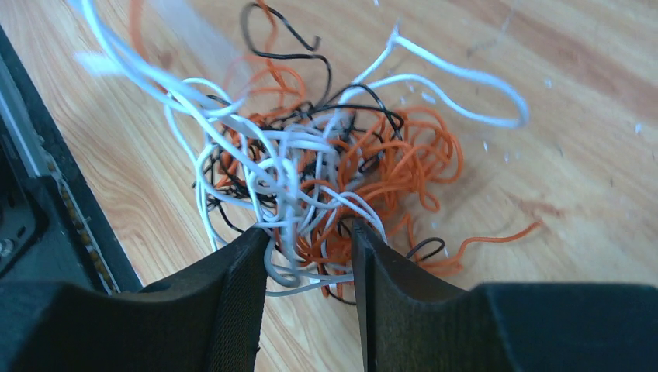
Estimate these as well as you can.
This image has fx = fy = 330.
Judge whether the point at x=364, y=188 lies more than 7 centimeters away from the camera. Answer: yes
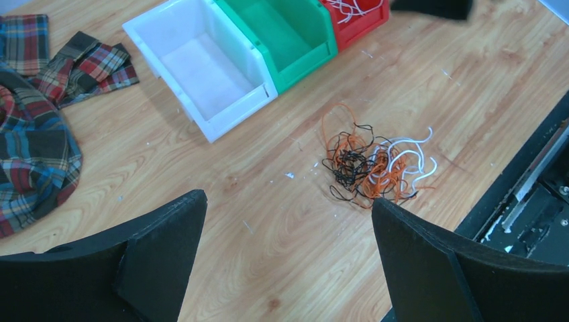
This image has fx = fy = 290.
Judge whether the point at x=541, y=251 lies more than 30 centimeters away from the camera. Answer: yes
